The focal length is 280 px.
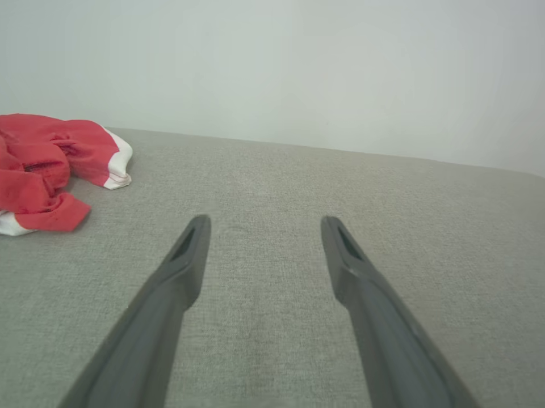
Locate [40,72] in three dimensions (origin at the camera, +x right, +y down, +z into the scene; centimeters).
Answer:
(-44.4, -25.4, 48.9)

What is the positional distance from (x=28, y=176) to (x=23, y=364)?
13.8cm

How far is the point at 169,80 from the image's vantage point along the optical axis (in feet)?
1.747

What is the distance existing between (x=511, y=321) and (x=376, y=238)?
0.397 ft

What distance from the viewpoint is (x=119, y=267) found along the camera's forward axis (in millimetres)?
190

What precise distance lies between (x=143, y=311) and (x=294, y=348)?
0.133 m

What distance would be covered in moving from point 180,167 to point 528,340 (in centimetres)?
35.6

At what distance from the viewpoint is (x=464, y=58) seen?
589 millimetres

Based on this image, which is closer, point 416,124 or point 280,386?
point 280,386

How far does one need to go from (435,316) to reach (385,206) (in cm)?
13.4

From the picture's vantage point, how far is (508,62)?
0.606 metres

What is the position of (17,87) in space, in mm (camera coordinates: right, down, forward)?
(-500, -231, 495)

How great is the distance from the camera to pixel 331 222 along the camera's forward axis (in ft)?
0.328

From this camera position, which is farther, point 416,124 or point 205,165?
point 416,124

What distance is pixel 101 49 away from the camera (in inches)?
19.20

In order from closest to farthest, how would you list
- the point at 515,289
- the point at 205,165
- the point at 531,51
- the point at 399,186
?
the point at 515,289 → the point at 205,165 → the point at 399,186 → the point at 531,51

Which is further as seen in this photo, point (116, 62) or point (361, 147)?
point (361, 147)

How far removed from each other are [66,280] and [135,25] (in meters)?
0.492

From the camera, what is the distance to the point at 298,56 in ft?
1.785

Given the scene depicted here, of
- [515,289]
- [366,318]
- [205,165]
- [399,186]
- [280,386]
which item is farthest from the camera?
[399,186]

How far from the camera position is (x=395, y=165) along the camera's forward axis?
43.8 centimetres

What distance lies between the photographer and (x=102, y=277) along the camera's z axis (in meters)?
0.181

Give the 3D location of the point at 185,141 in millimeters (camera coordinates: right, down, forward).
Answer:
(-124, -90, 387)
